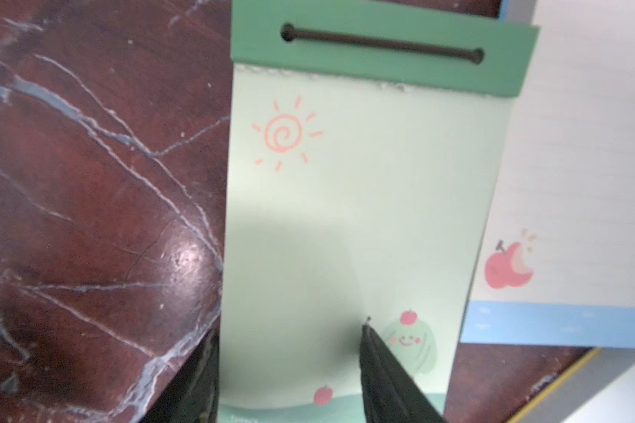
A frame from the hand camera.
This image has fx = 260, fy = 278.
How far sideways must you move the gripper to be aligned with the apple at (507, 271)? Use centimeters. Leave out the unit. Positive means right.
+8.3
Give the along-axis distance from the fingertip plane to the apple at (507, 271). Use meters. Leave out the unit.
0.014
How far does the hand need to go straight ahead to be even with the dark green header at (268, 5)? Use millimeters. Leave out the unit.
23
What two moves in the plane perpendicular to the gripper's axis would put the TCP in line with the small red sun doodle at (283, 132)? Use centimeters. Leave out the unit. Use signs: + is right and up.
(-0.2, +6.8)
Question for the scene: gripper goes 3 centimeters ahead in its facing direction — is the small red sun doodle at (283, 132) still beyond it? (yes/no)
no
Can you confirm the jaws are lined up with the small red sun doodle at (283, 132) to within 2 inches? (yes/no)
no
